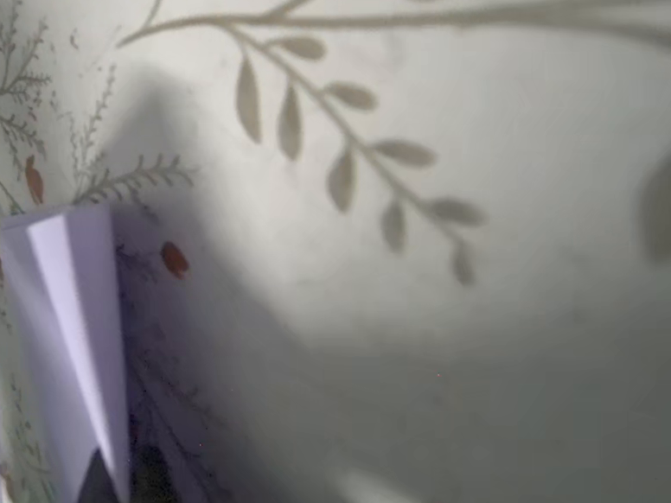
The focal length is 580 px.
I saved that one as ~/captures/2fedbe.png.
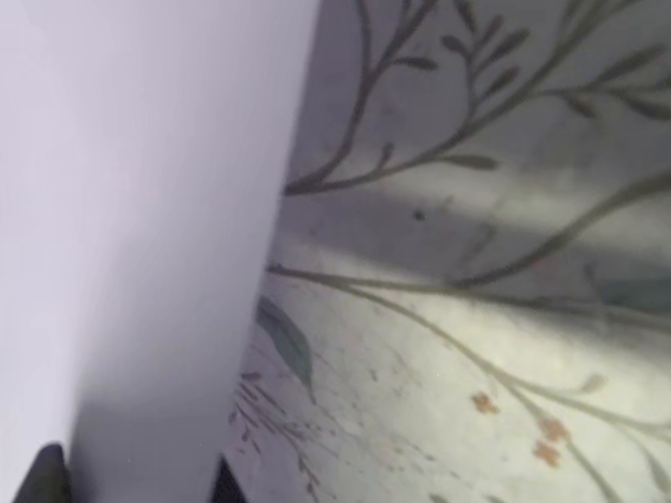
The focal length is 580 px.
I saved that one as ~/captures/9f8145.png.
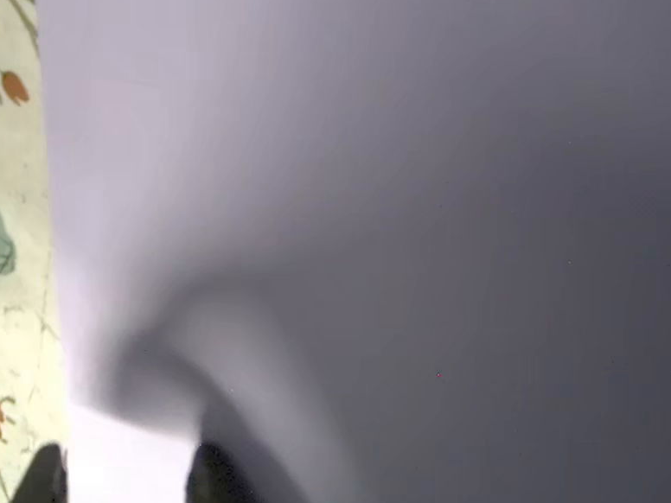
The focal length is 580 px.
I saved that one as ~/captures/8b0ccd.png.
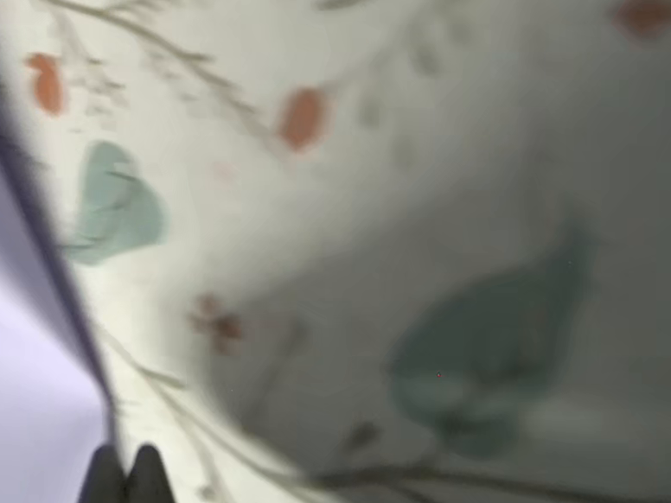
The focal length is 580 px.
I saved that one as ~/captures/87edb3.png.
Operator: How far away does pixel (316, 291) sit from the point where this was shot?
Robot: 86 mm.
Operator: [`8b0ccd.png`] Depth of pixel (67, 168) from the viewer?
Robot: 87 mm.
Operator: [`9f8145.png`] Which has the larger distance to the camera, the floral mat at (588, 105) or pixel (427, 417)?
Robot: Pixel (427, 417).
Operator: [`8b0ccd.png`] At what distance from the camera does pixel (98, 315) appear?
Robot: 99 mm.
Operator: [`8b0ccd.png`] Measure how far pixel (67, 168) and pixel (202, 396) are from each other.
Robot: 41 mm.
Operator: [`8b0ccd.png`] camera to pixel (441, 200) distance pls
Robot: 68 mm.
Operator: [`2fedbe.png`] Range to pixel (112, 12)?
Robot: 88 mm.
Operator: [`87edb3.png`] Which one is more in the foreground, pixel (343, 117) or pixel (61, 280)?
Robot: Pixel (343, 117).
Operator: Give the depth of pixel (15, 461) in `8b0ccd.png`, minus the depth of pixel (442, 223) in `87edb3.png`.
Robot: 62 mm.
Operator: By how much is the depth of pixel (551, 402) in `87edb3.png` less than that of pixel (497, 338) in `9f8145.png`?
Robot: 41 mm.
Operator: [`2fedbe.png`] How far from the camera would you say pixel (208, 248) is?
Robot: 88 mm.
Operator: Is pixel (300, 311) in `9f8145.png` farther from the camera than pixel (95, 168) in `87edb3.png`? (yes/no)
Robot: Yes.
